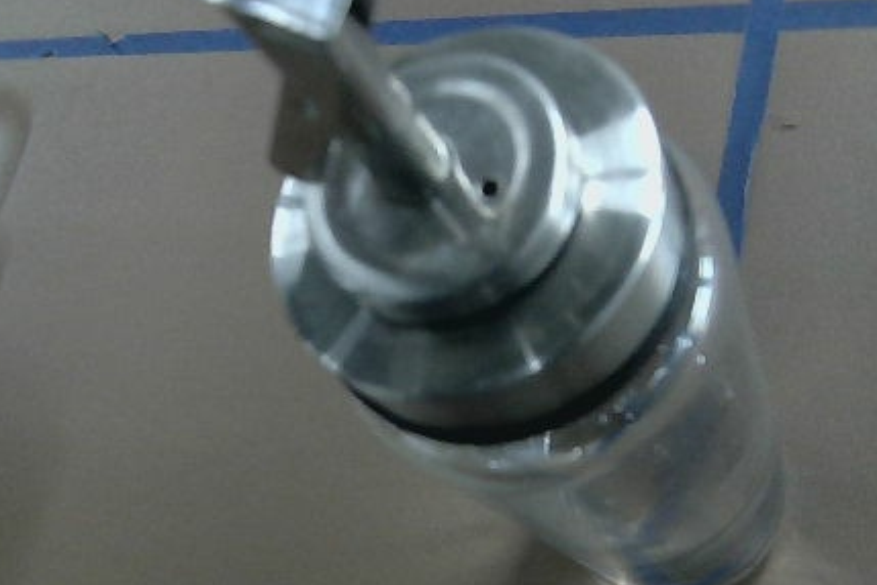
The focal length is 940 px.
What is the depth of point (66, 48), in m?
0.41
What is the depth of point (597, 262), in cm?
10.8
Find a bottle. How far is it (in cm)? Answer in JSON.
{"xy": [499, 258], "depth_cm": 10.6}
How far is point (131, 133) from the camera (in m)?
0.38
